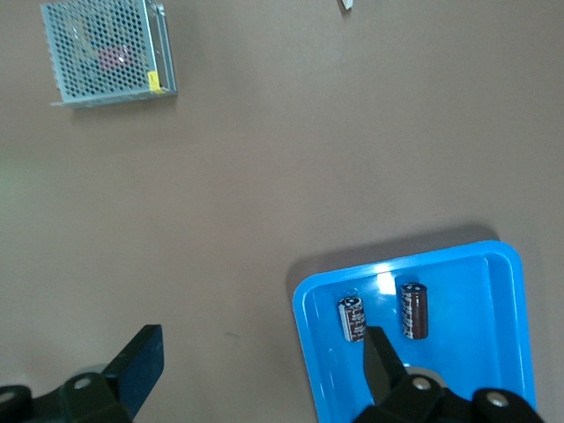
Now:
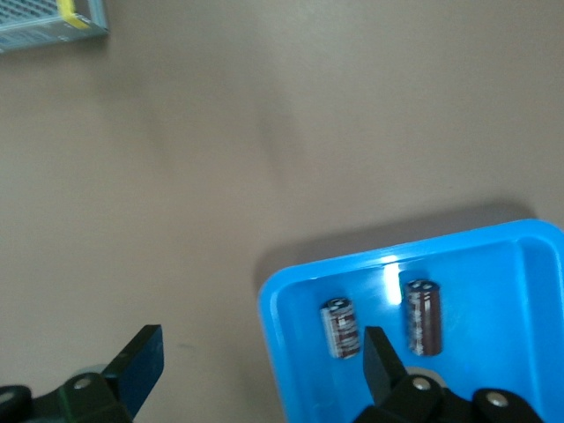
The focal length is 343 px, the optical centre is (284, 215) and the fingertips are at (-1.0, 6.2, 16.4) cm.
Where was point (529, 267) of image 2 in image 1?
[492, 275]
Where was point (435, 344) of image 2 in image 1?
[423, 330]
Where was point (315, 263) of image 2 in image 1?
[335, 272]
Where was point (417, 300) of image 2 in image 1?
[410, 298]
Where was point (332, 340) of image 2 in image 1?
[347, 328]
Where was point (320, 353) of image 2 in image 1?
[338, 338]
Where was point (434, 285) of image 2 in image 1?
[423, 287]
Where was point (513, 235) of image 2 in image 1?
[481, 251]
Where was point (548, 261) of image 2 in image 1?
[506, 272]
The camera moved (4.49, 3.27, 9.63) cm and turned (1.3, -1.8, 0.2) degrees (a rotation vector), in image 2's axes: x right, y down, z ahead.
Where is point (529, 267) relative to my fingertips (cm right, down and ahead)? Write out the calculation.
In image 1: (492, 275)
Lens distortion: small
Without the rotation = (492, 275) rotated by (-1.3, 1.8, -0.2) degrees = (508, 284)
Shift in x = 508 − 529 = -21 px
Pixels from centre = 508 − 284 = 224 px
Depth = (focal length × move right − pixels from centre × move ahead) / shift = (343 × 4.49 − 224 × 9.63) / (-21) = (1540.07 − 2157.12) / (-21) = -617.05 / (-21) = 29.4 cm
Right of the camera ≈ 21.2 cm
Down from the camera ≈ 4.6 cm
From the fingertips = (right, down, depth) − fingertips = (21.2, 4.6, 29.4) − (-1.0, 6.2, 16.4) = (22.2, -1.6, 13.0) cm
Would the fingertips close on that exact spot? no
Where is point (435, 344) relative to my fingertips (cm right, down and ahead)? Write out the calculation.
In image 1: (423, 330)
Lens distortion: small
Without the rotation = (423, 330) rotated by (-1.3, 1.8, -0.2) degrees = (437, 340)
Shift in y = 340 − 344 = -4 px, too small to triangulate
Estimated depth ≈ 29.7 cm
Right of the camera ≈ 13.2 cm
Down from the camera ≈ 11.3 cm
From the fingertips = (right, down, depth) − fingertips = (13.2, 11.3, 29.7) − (-1.0, 6.2, 16.4) = (14.2, 5.1, 13.3) cm
Would the fingertips close on that exact spot? no
